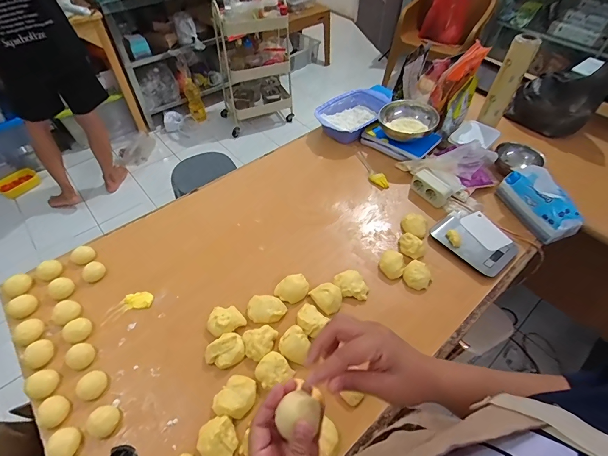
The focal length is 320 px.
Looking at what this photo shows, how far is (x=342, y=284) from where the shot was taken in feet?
2.31

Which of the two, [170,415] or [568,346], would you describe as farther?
[568,346]

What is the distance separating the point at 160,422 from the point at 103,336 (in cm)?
21.6

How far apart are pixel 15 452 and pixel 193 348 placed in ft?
2.33

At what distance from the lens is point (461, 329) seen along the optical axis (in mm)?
663

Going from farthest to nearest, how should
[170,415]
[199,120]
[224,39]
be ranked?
[199,120] > [224,39] > [170,415]

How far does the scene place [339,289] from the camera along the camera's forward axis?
2.278ft

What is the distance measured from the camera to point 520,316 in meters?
1.43

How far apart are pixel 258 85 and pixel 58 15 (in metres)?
1.25

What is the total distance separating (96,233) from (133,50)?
1169 mm

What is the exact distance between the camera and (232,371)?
60.4 cm

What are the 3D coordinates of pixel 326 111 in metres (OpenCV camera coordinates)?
(0.082, -0.424, 1.167)

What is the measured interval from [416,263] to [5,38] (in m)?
1.73

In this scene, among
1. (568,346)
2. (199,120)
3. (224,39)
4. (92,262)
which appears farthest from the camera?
(199,120)

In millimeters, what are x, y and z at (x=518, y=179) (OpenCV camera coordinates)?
(555, -126, 831)

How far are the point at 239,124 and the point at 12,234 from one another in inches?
64.18

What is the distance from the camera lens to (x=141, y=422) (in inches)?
21.92

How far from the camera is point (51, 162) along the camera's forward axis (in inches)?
67.07

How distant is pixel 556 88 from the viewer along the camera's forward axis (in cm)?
118.9

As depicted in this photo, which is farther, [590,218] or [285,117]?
[285,117]

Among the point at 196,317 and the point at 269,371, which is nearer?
the point at 269,371

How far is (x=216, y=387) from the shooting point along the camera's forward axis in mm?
592

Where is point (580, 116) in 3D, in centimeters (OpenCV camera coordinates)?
(108.3, -43.7, 125.9)
